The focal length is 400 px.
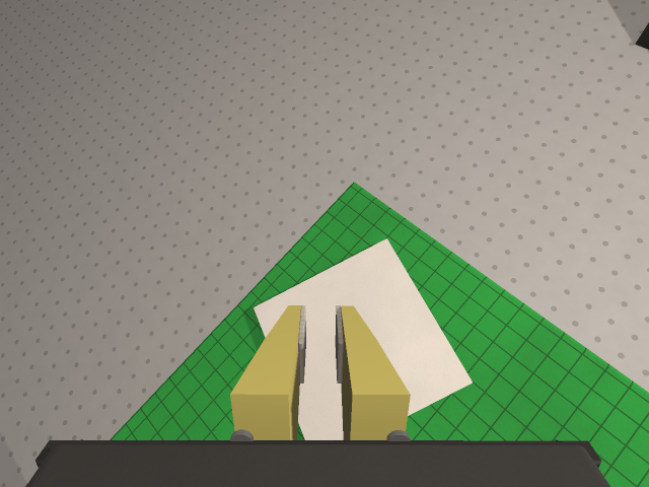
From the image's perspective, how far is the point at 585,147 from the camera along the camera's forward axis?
117.1cm

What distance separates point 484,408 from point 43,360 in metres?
1.482

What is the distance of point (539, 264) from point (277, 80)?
111.1 cm

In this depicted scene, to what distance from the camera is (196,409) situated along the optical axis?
0.773 feet

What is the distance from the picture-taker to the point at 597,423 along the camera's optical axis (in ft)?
0.638

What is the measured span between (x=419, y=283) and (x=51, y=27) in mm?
2432

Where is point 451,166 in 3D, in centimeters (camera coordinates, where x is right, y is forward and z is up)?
(39.7, 123.4, 23.9)

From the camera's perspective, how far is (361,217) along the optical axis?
0.260 meters

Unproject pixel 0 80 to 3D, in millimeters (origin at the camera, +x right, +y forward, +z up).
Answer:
(-1517, 1850, 762)

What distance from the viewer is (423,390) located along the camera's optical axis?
21.1 centimetres

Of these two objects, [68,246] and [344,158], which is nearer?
[344,158]

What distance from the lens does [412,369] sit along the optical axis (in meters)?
0.215

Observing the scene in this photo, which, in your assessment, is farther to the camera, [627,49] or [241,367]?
[627,49]

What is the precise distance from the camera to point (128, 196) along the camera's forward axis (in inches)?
56.98

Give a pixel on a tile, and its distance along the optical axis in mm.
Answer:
[387,320], 228 mm

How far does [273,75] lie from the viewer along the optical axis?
1521 millimetres

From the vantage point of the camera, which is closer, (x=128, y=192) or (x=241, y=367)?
(x=241, y=367)

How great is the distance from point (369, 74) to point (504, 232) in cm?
74.3
